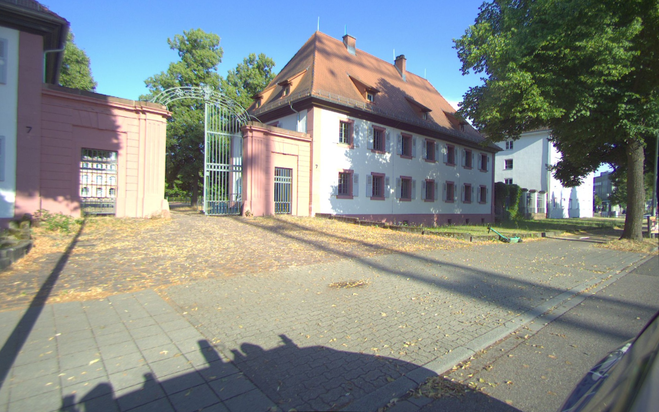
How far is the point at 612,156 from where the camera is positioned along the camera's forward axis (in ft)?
73.6

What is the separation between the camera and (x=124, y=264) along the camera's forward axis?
20.9 feet

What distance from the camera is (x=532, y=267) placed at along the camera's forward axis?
26.1 feet

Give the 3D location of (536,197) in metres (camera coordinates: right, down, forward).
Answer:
(25.86, -0.49, 41.72)

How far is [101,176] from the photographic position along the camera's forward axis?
42.3ft

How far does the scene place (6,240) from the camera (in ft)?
22.6

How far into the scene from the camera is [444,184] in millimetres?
27649

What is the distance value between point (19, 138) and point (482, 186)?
106ft

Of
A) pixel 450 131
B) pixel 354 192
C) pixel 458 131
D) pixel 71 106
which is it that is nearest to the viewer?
pixel 71 106

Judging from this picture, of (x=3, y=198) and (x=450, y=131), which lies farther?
(x=450, y=131)

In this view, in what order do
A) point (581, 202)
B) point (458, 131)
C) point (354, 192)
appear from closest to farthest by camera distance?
point (354, 192)
point (458, 131)
point (581, 202)

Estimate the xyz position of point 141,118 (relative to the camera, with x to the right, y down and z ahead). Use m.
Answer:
(-7.24, -3.19, 13.46)

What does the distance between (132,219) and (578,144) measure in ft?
77.1

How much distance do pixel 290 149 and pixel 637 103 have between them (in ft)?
50.3

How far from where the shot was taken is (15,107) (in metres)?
10.9

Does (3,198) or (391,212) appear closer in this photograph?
(3,198)

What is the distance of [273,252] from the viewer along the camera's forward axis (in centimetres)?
815

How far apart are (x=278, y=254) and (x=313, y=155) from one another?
37.8ft

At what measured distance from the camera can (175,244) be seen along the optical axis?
28.3 feet

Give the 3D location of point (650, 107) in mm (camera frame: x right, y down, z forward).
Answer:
(12606, -3505, 13200)

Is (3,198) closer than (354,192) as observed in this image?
Yes

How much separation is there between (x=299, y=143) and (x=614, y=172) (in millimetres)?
31156

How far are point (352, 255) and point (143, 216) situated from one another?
9.39 m
